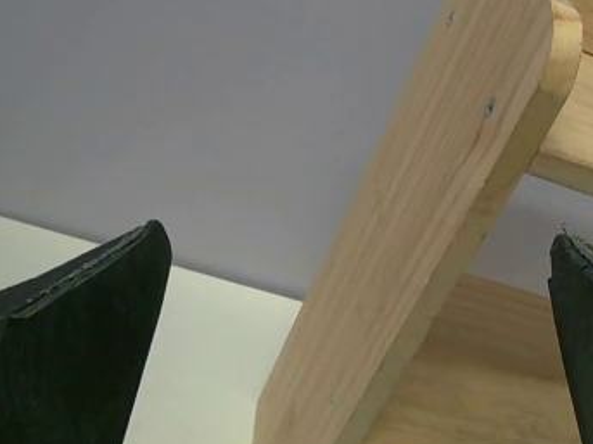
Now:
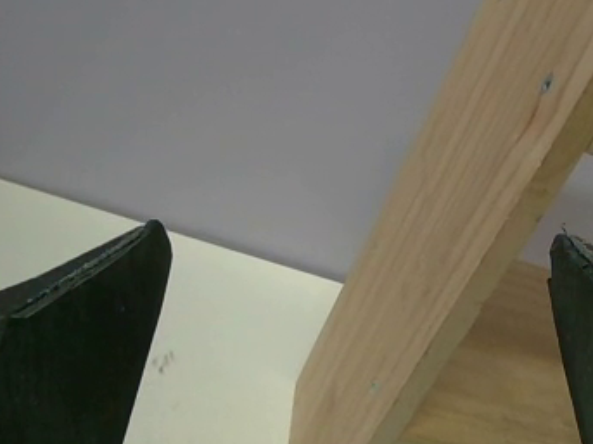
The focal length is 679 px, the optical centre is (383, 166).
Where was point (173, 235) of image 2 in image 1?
hidden
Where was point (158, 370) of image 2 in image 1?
hidden
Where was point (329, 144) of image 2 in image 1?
[288, 164]
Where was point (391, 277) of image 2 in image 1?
[348, 294]
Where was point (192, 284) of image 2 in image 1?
hidden
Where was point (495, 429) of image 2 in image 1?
[450, 440]
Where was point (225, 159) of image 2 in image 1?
[185, 181]
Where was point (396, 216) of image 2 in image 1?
[353, 235]
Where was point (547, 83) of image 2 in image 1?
[489, 108]
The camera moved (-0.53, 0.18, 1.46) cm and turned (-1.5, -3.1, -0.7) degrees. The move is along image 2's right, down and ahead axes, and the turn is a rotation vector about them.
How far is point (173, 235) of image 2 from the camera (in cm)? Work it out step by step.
In image 1: hidden, so can't triangulate
Depth ≈ 74.6 cm
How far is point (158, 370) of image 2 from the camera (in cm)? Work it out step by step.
In image 1: hidden, so can't triangulate
Depth ≈ 60.1 cm
